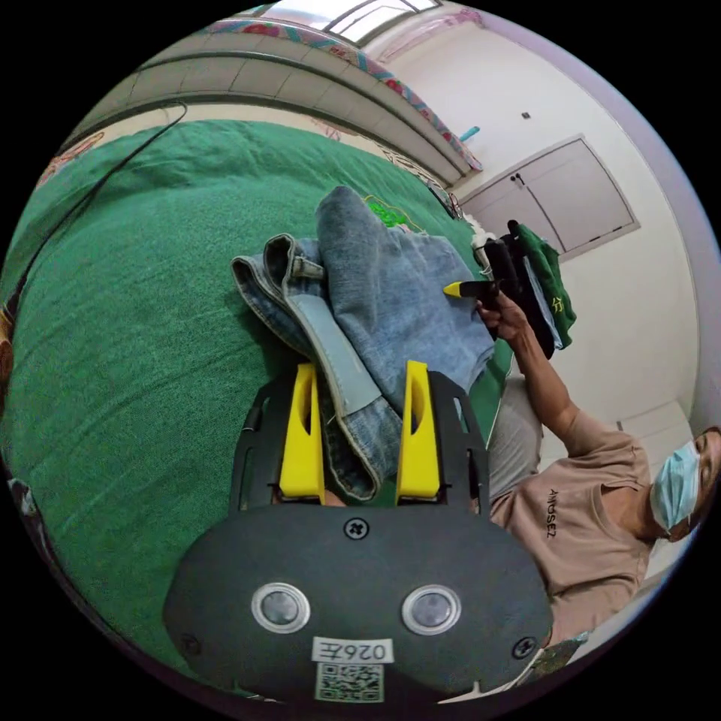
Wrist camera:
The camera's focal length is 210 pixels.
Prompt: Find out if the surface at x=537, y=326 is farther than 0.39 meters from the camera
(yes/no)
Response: yes

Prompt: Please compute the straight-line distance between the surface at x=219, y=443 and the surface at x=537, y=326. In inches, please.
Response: approx. 38.3 inches

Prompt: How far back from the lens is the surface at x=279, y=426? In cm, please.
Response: approx. 8.2 centimeters

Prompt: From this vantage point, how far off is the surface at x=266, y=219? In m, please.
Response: approx. 0.192 meters

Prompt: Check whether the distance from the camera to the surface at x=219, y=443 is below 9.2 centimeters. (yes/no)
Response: no

